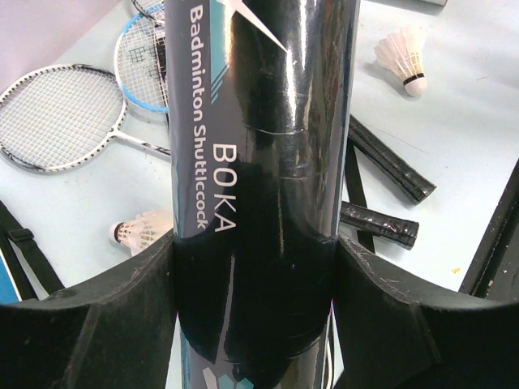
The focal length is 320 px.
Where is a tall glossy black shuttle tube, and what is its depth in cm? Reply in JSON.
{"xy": [260, 68], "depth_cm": 8.8}
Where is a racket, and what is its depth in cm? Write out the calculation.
Pixel: (415, 185)
Endpoints: (379, 168), (393, 152)
Size in the image = √((393 − 379)² + (168 − 152)²) = 21 px
Physical size ≈ 2.5 cm
Distance from the camera = focal length × physical size / size in the image = 320 × 2.5 / 21 = 38.1 cm
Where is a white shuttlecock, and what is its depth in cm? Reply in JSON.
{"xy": [399, 52], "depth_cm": 42.0}
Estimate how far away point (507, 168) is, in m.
0.378
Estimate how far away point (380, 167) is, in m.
0.382
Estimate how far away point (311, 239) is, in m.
0.106
